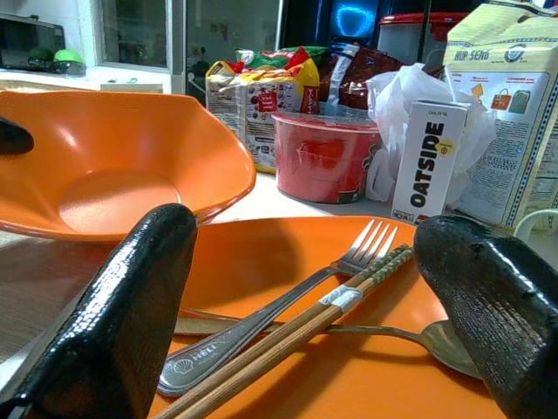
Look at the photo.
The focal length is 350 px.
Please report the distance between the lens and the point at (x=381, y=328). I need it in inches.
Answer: 6.9 inches
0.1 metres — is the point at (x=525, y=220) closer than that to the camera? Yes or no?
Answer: no
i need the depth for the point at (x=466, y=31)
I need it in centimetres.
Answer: 39.8 centimetres
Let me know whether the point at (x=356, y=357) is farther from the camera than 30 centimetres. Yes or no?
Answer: no
